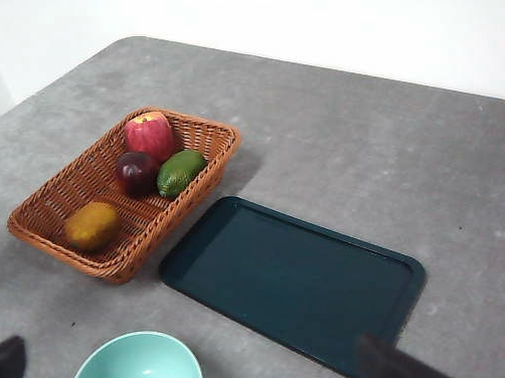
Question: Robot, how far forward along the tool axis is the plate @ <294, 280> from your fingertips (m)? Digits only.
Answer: 0.352

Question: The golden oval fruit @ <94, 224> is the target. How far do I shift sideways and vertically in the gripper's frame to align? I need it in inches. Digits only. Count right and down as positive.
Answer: (-4.7, 4.4)

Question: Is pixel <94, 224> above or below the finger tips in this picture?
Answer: above

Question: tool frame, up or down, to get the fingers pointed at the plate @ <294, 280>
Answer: down

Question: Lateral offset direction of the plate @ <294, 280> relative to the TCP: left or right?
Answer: right

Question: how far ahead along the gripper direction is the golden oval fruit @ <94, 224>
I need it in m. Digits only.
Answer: 0.418

